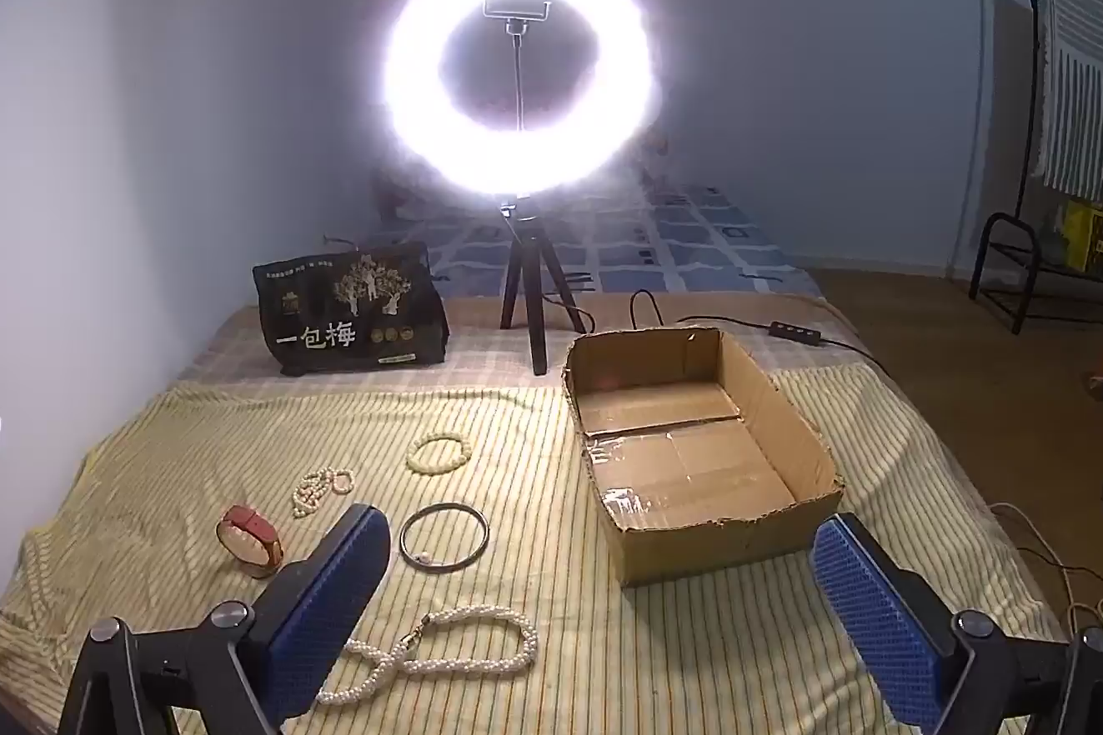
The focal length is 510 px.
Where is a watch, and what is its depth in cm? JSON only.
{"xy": [248, 537], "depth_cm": 30.7}
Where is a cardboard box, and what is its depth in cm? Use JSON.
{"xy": [711, 473], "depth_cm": 42.3}
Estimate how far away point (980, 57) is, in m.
1.41
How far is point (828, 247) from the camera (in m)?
1.90
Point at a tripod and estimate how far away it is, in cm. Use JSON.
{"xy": [531, 247], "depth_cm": 57.8}
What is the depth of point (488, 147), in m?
0.52
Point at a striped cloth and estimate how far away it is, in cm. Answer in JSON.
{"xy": [693, 718], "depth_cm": 24.1}
